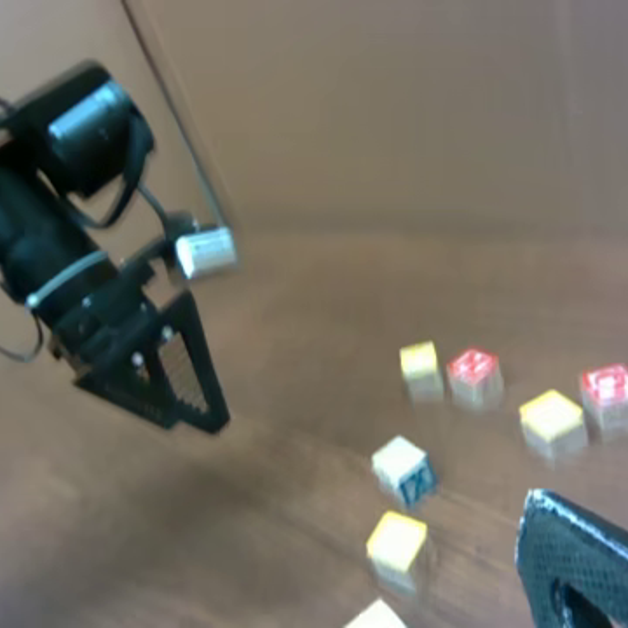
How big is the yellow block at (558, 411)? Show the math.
Physical size ≈ 3.7 cm
Edges: (528, 427), (575, 403)
Apparent size = √((575 - 528)² + (427 - 403)²) = 53 px
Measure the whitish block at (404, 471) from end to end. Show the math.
Physical size ≈ 4.4 cm
Edges: (384, 445), (424, 496)
Apparent size = √((424 - 384)² + (496 - 445)²) = 65 px
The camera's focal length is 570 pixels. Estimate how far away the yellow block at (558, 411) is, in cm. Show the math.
Distance = focal length × physical size / apparent size = 570 × 3.7 / 53 = 39.8 cm
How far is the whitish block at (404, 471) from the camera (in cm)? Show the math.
Distance = focal length × physical size / apparent size = 570 × 4.4 / 65 = 38.6 cm
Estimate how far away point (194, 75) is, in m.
0.972
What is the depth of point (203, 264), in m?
0.367
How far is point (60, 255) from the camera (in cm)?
32.3
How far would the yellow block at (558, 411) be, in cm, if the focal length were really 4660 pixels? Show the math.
Distance = focal length × physical size / apparent size = 4660 × 3.7 / 53 = 325.3 cm
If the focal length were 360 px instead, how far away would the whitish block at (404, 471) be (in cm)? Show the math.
Distance = focal length × physical size / apparent size = 360 × 4.4 / 65 = 24.4 cm
